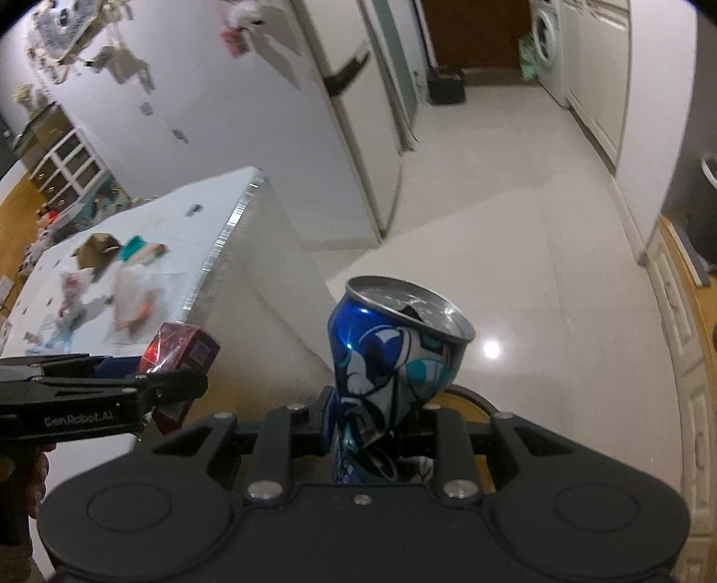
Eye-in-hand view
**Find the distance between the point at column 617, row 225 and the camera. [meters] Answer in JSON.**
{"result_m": 1.058}

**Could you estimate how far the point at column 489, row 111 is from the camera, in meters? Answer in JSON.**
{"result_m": 1.764}

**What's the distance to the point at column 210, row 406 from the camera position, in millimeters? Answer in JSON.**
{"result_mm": 340}

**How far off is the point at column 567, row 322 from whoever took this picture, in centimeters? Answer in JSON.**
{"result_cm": 93.6}

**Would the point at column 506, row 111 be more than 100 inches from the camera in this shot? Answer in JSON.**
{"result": false}

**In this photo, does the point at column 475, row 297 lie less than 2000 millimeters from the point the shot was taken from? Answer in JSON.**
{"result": true}

